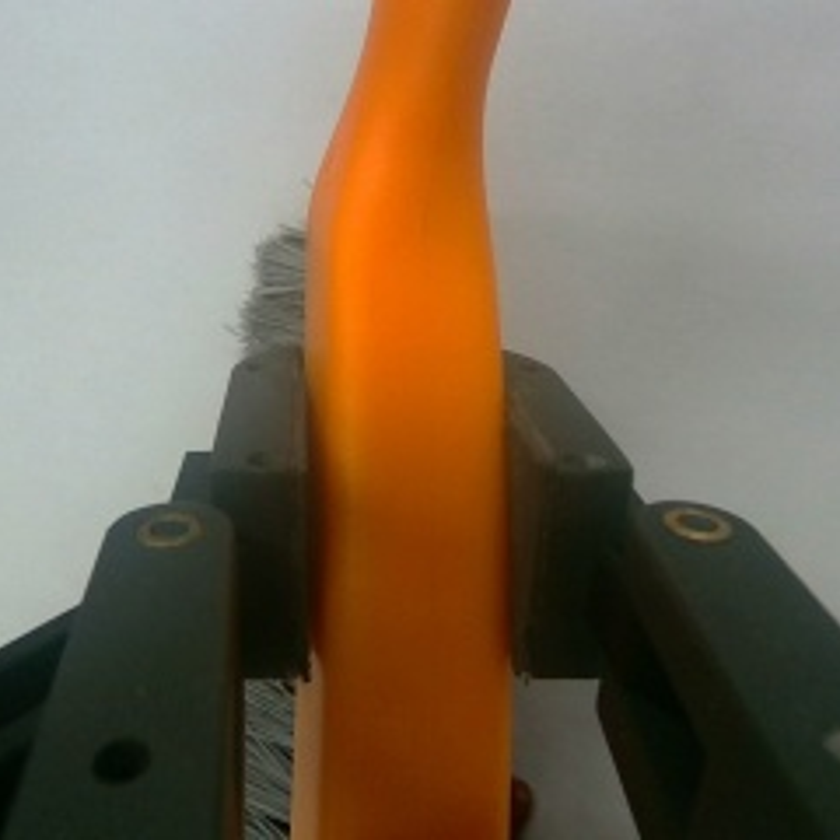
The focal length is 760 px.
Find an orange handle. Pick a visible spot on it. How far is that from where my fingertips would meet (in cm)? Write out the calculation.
Where the fingertips would meet: pixel (390, 478), depth ≈ 11.2 cm
Orange handle: pixel (400, 701), depth ≈ 8.1 cm
Forward = object depth - fingertip depth = 8.1 - 11.2 = -3.1 cm
Right of the fingertips ≈ -0.1 cm
Down from the fingertips ≈ 2.2 cm
Total distance = √(forward² + right² + down²) = √((-3.1)² + (-0.1)² + 2.2²) = 3.8 cm
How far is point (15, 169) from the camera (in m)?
0.197
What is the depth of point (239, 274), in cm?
16.1
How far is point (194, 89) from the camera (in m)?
0.179
